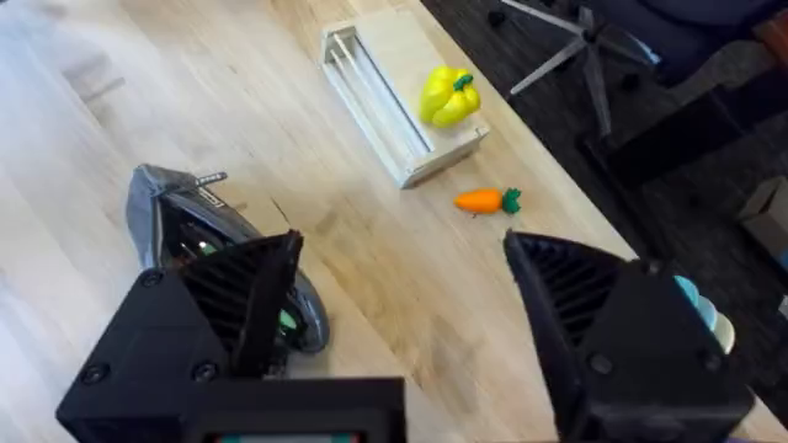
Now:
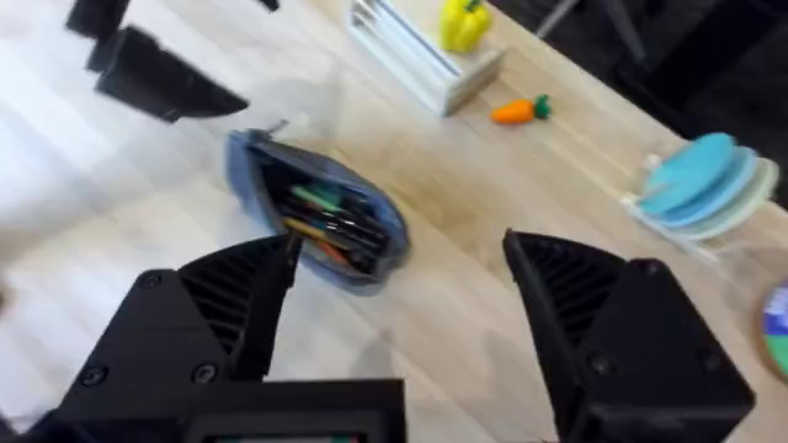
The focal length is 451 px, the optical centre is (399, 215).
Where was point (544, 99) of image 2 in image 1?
[516, 194]
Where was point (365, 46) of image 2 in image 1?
[335, 87]
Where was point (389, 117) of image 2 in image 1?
[344, 176]
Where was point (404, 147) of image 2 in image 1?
[353, 214]
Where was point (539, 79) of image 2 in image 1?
[514, 168]
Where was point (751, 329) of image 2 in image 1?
out of view
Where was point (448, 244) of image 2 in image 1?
[378, 338]
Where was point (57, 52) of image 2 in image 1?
out of view
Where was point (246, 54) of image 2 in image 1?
[195, 64]
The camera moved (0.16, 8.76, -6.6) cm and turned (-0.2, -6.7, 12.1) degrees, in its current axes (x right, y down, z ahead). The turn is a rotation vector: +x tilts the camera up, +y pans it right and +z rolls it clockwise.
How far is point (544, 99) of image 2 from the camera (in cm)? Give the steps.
Match in image 1: (516, 194)
Lens distortion: small
Without the rotation = (516, 194) rotated by (0.2, 6.7, -12.1) degrees = (566, 161)
Parallax in y = 161 - 99 = 62 px
Pixels from centre = 161 - 215 = -54 px
Depth = (focal length * move down - pixels from centre * move ahead) / parallax = (451 * 8.76 - (-54) * (-6.6)) / 62 = (3950.76 - 356.4) / 62 = 3594.36 / 62 = 58.0 cm
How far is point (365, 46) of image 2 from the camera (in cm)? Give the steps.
Match in image 1: (335, 87)
Lens distortion: small
Without the rotation = (335, 87) rotated by (0.2, 6.7, -12.1) degrees = (363, 98)
Parallax in y = 98 - 46 = 52 px
Pixels from centre = 98 - 215 = -117 px
Depth = (focal length * move down - pixels from centre * move ahead) / parallax = (451 * 8.76 - (-117) * (-6.6)) / 52 = (3950.76 - 772.2) / 52 = 3178.56 / 52 = 61.1 cm
